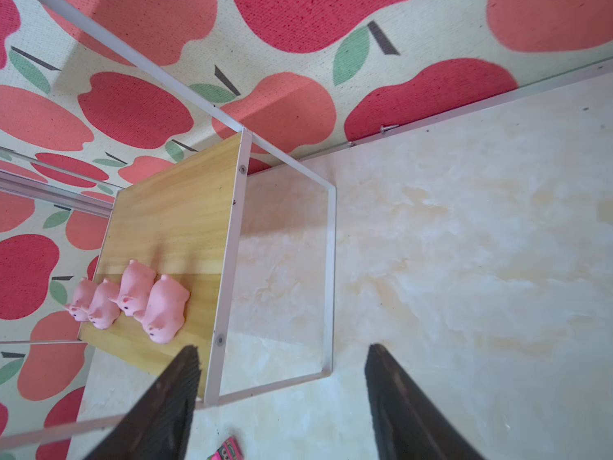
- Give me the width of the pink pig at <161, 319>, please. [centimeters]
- 3.2 cm.
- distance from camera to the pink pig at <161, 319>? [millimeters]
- 208 mm.
